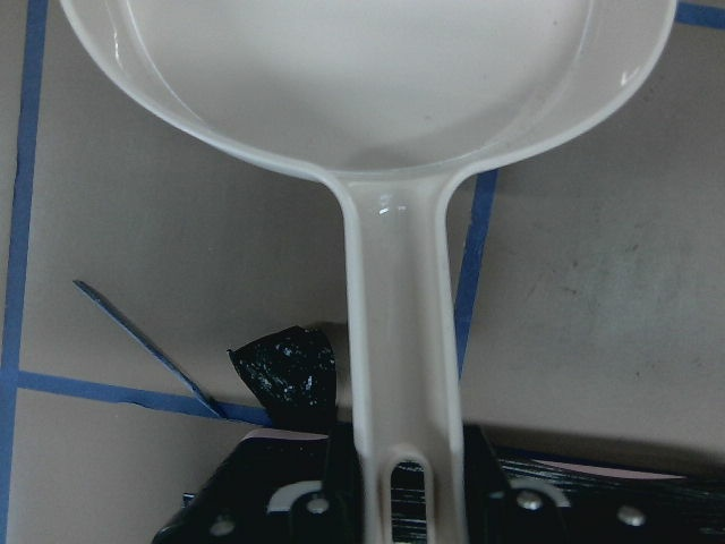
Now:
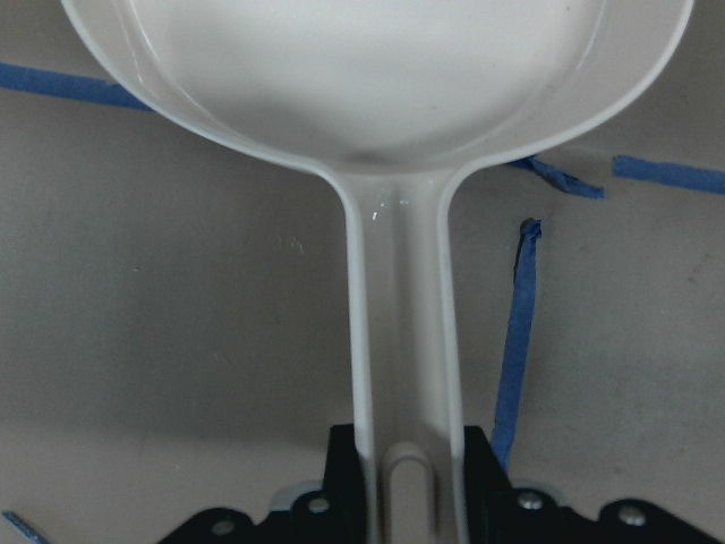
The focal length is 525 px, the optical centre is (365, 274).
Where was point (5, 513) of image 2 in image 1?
[75, 282]
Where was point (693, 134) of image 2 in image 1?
out of view
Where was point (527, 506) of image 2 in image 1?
on the gripper
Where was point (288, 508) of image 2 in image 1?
on the gripper
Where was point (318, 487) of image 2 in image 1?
on the gripper
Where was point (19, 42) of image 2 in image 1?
out of view
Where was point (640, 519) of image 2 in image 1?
on the gripper
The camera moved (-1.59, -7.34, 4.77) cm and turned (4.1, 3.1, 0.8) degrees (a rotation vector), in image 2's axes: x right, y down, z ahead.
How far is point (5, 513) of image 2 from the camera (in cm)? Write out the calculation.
Same point in image 1: (75, 282)
Lens distortion: small
With the camera's turn undone = (75, 282) rotated by (-4.1, -3.1, -0.8) degrees = (36, 325)
Parallax in y = 325 − 513 = -188 px
Pixels from centre = 325 − 274 = 51 px
Depth = (focal length × move down − pixels from centre × move ahead) / parallax = (525 × (-7.34) − 51 × 4.77) / (-188) = (-3853.5 − 243.27) / (-188) = -4096.77 / (-188) = 21.8 cm
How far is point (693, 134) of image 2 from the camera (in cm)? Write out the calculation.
Same point in image 1: out of view, so can't triangulate
Estimated depth ≈ 22.6 cm
